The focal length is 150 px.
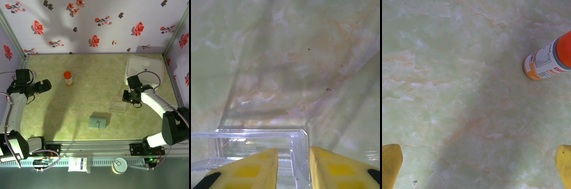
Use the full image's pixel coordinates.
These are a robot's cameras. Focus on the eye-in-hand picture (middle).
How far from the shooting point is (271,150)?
0.281 feet

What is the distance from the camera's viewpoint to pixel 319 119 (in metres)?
0.148

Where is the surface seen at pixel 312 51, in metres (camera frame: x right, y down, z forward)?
(0.025, -0.040, 0.142)

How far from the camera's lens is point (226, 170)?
2.62 inches

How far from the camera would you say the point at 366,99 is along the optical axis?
0.136m

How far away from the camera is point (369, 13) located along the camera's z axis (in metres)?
0.126

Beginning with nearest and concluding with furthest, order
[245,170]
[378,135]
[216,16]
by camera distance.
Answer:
[245,170]
[378,135]
[216,16]

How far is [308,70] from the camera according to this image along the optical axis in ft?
0.475

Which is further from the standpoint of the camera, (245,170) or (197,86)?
(197,86)

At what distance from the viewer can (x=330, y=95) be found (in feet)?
0.470

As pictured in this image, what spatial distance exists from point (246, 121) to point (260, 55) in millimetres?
71

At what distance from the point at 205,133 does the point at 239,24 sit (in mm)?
129

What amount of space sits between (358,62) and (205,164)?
0.205m

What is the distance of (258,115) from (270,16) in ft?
0.328

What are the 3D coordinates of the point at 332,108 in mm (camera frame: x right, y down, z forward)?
(45, 13, 144)

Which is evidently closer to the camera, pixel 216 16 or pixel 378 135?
pixel 378 135

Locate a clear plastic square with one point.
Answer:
(258, 137)

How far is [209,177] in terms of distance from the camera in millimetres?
62
